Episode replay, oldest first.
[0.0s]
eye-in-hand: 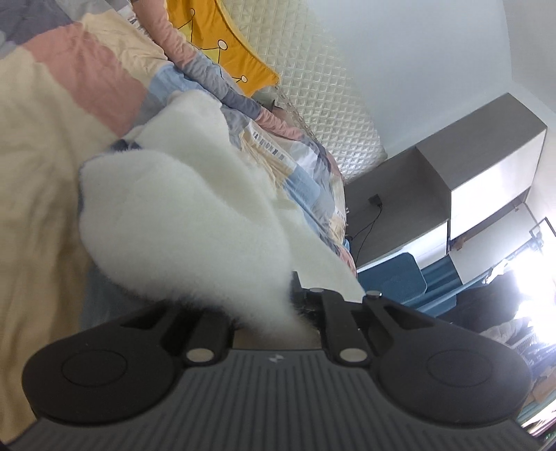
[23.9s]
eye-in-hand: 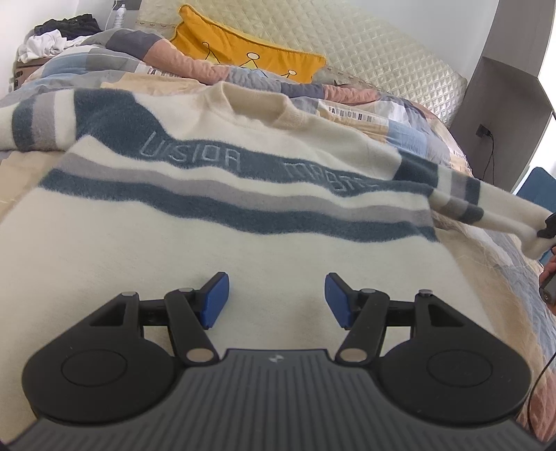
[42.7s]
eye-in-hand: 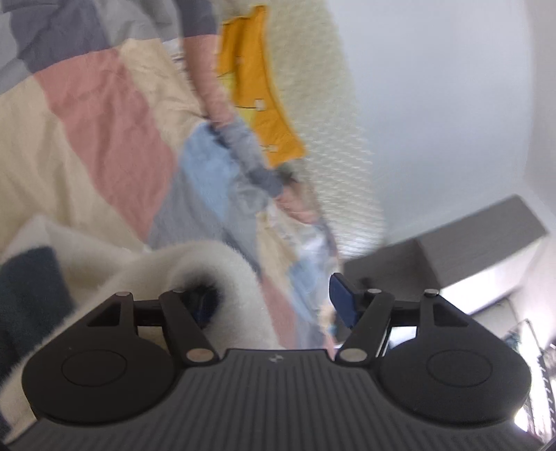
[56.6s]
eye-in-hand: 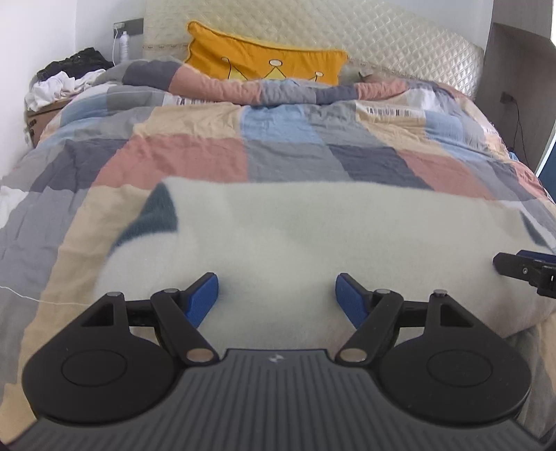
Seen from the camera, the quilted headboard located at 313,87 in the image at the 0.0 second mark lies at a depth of 124 cm.
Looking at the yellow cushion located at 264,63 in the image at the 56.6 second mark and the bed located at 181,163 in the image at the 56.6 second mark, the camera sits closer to the bed.
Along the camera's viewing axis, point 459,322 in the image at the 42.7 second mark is 7 cm out.
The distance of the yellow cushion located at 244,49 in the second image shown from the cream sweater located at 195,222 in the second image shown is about 96 cm.
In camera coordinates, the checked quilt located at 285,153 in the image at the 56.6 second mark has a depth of 49 cm.
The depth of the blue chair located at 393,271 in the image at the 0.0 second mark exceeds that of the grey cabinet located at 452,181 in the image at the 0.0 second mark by 37 cm.
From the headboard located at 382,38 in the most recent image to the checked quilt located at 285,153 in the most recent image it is 102 cm.
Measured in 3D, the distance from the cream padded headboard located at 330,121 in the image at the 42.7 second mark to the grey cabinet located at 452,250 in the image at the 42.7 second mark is 127 cm.
